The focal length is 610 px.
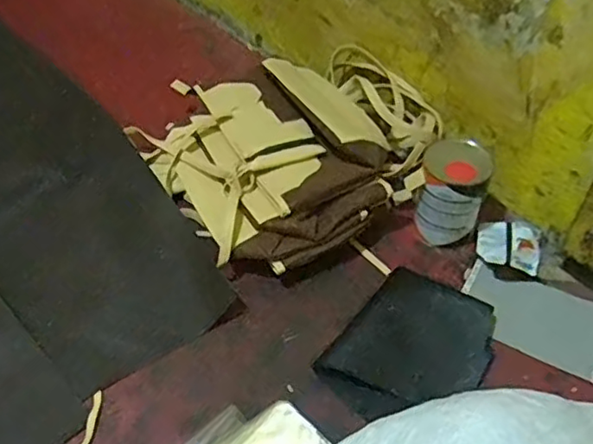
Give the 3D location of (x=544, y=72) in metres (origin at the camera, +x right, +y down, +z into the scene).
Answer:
(0.341, -0.206, 0.860)

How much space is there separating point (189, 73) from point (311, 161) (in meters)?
0.502

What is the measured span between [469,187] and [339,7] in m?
0.498

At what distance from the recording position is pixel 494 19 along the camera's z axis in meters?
0.893

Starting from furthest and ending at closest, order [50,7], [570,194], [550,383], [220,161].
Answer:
[50,7] → [220,161] → [570,194] → [550,383]

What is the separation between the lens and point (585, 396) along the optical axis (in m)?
0.800

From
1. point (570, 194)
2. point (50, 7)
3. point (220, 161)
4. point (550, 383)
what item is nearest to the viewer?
point (550, 383)

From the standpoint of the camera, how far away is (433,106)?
106.5cm

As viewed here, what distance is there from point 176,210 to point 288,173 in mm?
199

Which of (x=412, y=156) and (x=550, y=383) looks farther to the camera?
(x=412, y=156)

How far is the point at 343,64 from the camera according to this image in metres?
1.169

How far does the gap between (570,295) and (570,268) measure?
10.2 cm

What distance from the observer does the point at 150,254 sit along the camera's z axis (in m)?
0.947

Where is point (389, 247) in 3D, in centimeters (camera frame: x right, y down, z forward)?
(14.8, 4.1, 97.9)

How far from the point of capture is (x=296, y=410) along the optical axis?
75.9 centimetres

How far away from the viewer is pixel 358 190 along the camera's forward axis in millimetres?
948

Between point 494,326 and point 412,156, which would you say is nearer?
point 494,326

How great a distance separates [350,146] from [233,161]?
0.190 meters

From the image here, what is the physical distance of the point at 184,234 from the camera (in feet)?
3.145

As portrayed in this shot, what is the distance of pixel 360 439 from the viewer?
623 mm

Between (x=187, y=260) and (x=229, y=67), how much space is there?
1.831ft

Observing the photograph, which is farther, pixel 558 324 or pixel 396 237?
pixel 396 237

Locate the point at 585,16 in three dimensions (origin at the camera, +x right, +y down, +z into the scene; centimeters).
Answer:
(35.9, -25.4, 77.9)
